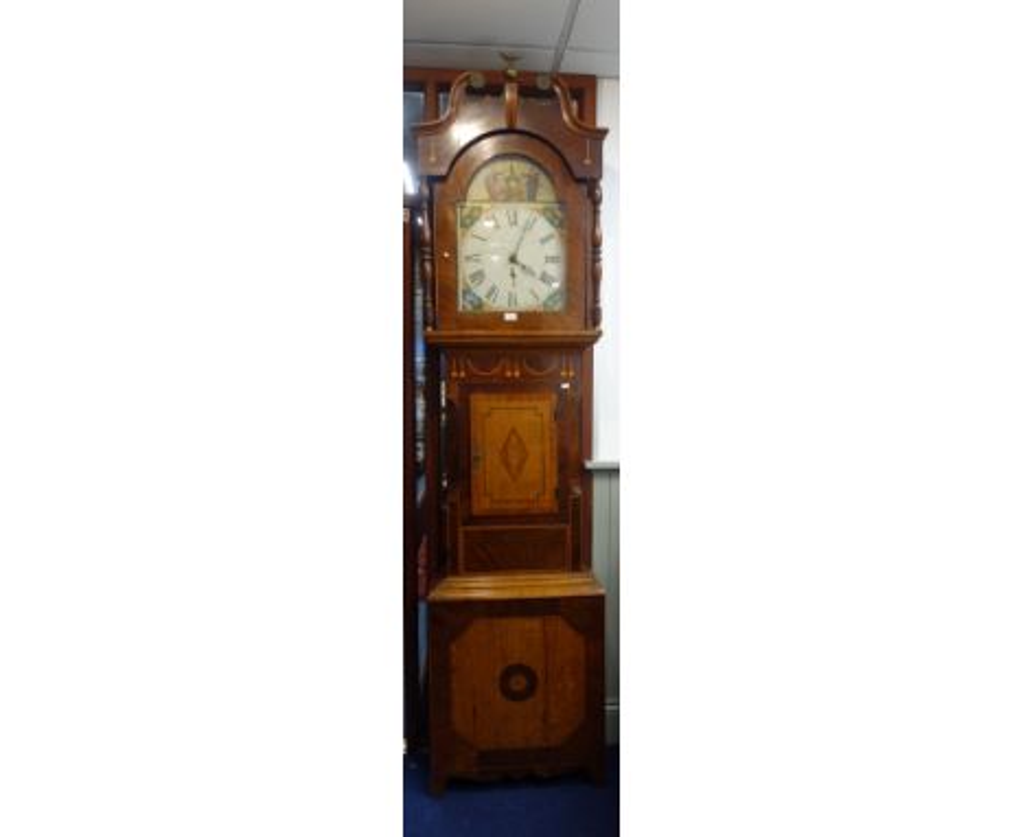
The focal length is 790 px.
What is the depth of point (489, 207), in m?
2.494
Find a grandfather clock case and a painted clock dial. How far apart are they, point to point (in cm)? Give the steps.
Grandfather clock case: at (509, 432), depth ≈ 254.5 cm
Painted clock dial: at (511, 239), depth ≈ 249.4 cm
Gap across the image ≈ 60.7 cm
Depth gap = 254.5 − 249.4 = 5.1 cm
Straight-line distance = √(gap across the image² + depth gap²) = √(60.7² + 5.1²) = 60.9 cm
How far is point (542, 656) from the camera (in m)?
2.519
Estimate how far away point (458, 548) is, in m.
2.556
